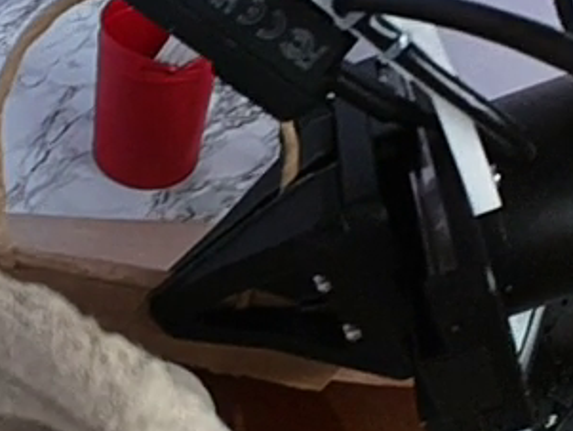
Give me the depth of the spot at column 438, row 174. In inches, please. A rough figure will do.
5 in
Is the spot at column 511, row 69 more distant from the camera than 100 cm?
no
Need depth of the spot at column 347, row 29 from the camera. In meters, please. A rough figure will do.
0.11 m
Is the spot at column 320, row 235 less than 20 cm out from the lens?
yes
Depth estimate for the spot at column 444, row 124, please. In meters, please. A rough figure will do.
0.13 m
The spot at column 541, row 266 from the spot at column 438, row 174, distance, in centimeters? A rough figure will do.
3 cm
